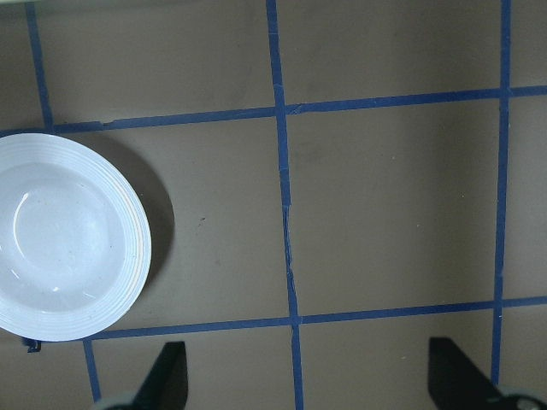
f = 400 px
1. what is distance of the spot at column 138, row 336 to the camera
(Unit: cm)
46.7cm
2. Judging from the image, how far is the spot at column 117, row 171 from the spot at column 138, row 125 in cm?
5.8cm
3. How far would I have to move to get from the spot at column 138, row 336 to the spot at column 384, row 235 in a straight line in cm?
30.8cm
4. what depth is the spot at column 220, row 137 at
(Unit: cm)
42.5cm
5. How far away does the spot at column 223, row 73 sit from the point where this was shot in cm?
41.3cm
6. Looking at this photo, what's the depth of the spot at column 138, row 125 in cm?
42.1cm
